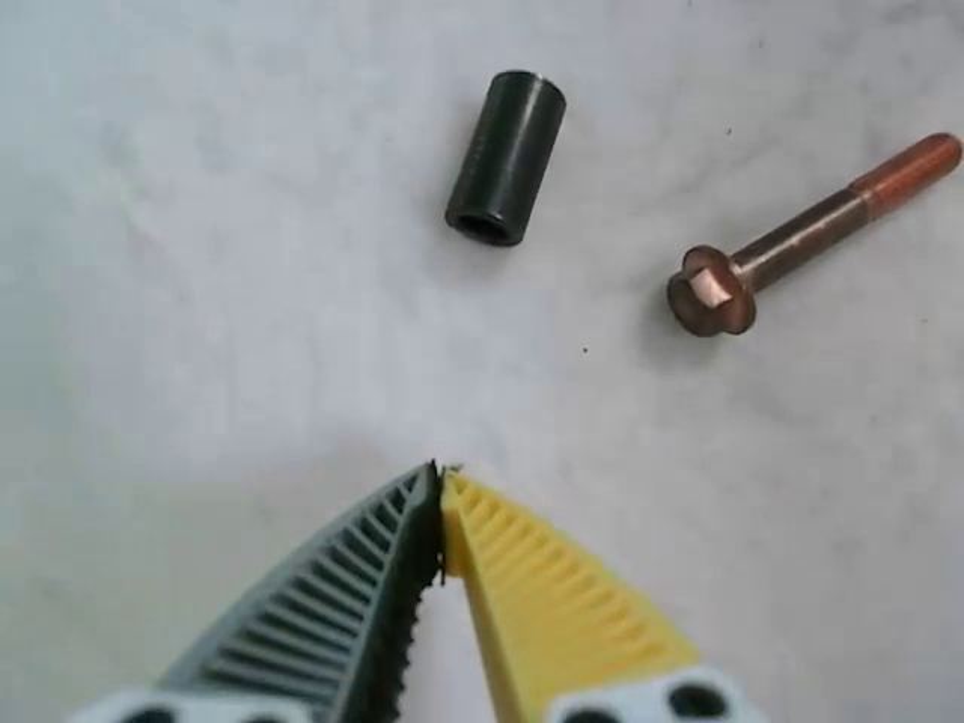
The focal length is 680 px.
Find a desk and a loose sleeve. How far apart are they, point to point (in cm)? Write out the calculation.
Desk: pixel (228, 302), depth ~ 15.2 cm
Loose sleeve: pixel (508, 157), depth ~ 14.3 cm
Gap across the image ~ 6.9 cm
Depth gap = 15.2 - 14.3 = 0.9 cm
Distance = sqrt(gap across the image**2 + depth gap**2) = sqrt(6.9**2 + 0.9**2) = 7.0 cm
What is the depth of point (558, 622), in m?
0.088
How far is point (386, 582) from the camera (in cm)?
9.5
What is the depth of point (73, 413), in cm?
14.7
